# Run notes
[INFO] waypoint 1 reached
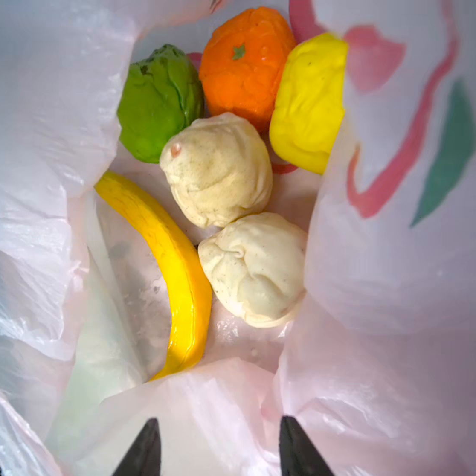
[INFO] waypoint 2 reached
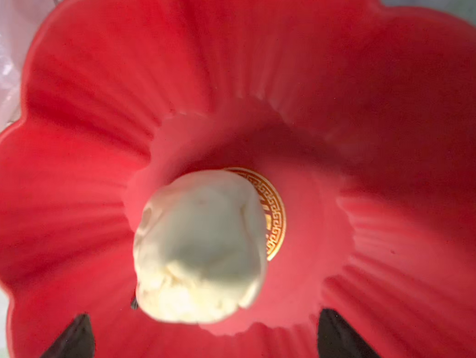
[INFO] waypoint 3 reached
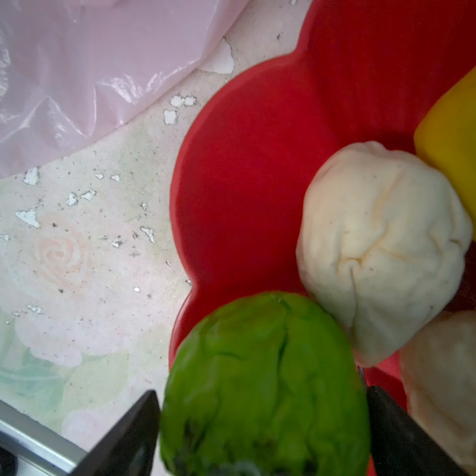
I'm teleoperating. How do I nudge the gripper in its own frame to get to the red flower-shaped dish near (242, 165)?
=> 0.2 inches to the left, 2.6 inches up and 2.1 inches forward in the gripper frame.
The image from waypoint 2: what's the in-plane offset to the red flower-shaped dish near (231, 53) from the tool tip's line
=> Correction is 0.7 inches to the right and 2.2 inches up.
